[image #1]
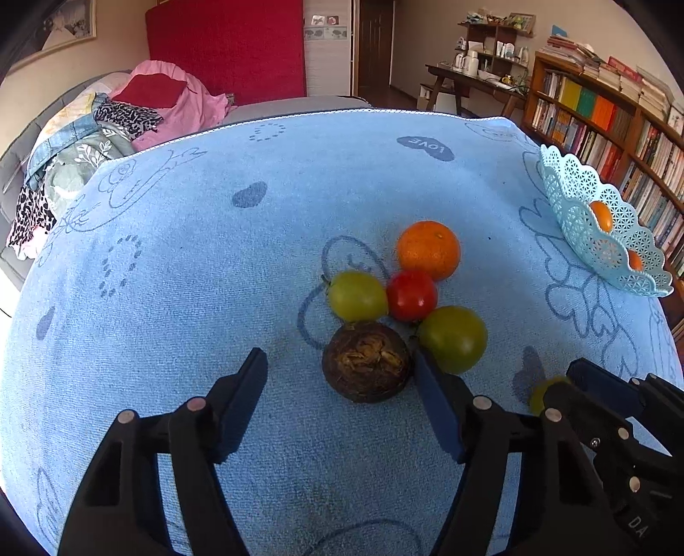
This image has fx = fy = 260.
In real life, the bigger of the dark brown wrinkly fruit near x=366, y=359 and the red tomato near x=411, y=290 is the dark brown wrinkly fruit.
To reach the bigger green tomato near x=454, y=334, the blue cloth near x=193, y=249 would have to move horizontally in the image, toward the right.
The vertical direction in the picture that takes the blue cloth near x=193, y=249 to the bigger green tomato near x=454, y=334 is down.
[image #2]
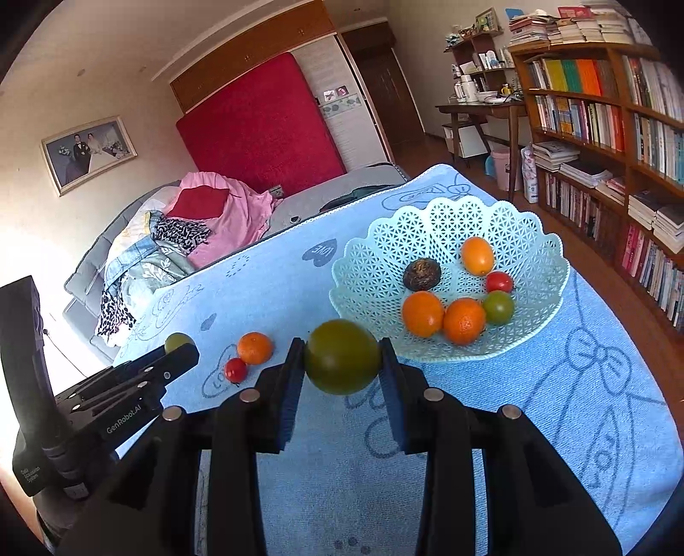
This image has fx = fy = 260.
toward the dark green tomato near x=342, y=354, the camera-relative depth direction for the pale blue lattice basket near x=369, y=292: closer
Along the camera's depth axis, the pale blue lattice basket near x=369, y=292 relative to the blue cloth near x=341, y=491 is farther.
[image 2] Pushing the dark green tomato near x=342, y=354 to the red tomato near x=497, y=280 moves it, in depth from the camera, farther
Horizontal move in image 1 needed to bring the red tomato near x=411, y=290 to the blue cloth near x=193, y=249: left.
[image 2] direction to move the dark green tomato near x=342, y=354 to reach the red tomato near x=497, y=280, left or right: right
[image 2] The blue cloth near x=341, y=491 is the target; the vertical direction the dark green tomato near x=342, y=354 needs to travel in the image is down.
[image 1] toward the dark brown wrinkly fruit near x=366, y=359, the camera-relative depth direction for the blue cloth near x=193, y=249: closer
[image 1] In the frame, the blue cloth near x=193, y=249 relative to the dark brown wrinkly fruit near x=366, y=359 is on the left.
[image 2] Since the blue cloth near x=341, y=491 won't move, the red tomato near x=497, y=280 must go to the left in the image to meet it.
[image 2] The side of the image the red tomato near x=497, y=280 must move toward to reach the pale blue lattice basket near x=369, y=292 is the left.
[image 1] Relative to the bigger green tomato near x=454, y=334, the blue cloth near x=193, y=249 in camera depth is farther.
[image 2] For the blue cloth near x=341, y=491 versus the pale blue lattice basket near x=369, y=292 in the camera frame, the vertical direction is down.
